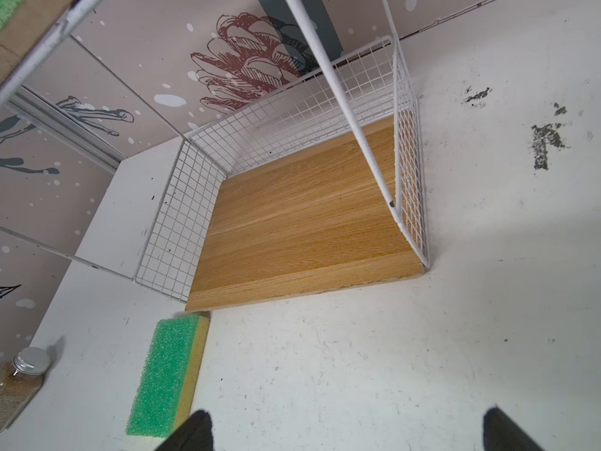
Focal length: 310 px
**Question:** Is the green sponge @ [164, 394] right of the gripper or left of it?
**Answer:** Left.

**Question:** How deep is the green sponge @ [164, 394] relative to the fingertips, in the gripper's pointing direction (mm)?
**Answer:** 165 millimeters.

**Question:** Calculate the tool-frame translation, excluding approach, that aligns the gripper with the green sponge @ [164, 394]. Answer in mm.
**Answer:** Left: 191 millimeters, down: 188 millimeters.

